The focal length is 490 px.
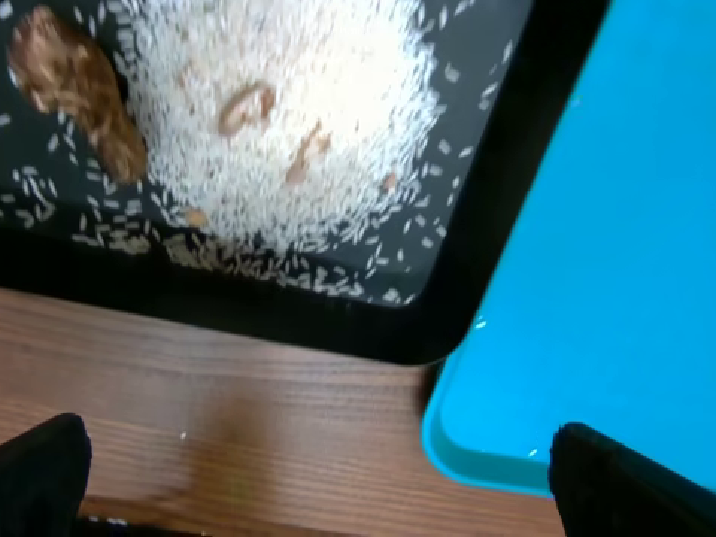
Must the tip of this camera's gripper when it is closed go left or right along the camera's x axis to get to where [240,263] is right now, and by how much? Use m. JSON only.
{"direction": "left", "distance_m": 0.050}

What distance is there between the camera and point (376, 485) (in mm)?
314

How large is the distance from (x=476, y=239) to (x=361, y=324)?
0.235ft

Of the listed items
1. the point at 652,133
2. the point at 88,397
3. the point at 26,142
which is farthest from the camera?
the point at 88,397

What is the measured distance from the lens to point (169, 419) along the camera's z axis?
27.4 cm

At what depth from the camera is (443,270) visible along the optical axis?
0.821 ft

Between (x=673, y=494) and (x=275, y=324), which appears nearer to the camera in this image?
(x=673, y=494)

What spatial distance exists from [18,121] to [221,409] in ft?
0.584

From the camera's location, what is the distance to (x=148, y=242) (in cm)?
22.7

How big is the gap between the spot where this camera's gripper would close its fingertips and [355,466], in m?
0.229

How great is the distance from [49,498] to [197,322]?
13.9 centimetres

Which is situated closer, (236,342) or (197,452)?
(236,342)

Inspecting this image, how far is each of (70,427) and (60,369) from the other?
0.201 metres

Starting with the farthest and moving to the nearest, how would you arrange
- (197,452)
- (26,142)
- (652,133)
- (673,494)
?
(197,452) → (652,133) → (26,142) → (673,494)

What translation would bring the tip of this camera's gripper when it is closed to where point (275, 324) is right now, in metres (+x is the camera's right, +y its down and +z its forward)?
(-0.032, -0.007, 0.139)

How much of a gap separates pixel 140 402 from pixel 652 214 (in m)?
0.292

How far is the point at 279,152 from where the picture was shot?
0.217m

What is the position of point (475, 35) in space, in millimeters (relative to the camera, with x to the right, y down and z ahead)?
(50, -100, 210)

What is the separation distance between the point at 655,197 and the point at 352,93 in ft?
0.529

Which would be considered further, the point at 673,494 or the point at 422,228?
the point at 422,228

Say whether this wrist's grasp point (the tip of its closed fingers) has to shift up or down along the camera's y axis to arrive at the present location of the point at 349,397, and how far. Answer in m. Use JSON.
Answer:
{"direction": "down", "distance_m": 0.041}

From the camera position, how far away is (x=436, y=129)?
22.4 cm

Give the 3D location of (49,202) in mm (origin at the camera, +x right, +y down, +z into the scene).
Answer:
(-142, -31, 213)

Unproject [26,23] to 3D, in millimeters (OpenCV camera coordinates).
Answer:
(-124, -92, 171)

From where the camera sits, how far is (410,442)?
0.302 meters

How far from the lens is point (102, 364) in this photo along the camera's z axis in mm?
254

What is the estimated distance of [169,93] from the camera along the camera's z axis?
20.1cm
